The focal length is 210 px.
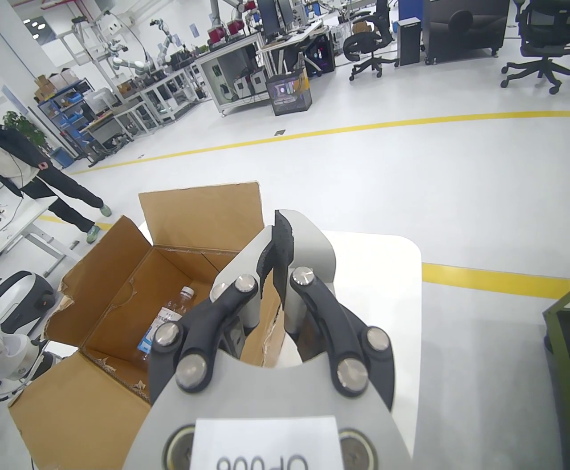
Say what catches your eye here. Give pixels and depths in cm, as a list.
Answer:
- box [111, 250]: 39.6 cm

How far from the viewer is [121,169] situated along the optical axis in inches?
131.89

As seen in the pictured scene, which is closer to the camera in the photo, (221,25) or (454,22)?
(454,22)

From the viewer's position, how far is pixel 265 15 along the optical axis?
232.8 centimetres

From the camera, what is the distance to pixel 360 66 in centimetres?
277.2

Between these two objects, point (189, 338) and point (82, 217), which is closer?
point (189, 338)

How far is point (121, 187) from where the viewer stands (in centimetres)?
284.9

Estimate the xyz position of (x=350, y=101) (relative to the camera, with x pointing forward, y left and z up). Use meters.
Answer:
(2.444, -0.833, 1.468)

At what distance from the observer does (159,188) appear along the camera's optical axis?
2465mm

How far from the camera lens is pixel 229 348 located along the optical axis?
7.6 centimetres

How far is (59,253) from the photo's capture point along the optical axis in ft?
6.156

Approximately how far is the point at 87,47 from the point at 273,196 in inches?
204.80

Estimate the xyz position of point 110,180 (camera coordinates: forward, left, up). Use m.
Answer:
(3.182, 2.595, 0.714)

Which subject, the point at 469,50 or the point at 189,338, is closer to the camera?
the point at 189,338

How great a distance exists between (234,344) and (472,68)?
3509mm

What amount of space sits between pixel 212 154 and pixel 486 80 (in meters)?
3.047

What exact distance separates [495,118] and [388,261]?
204.8cm

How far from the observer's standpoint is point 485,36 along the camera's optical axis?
207.4cm
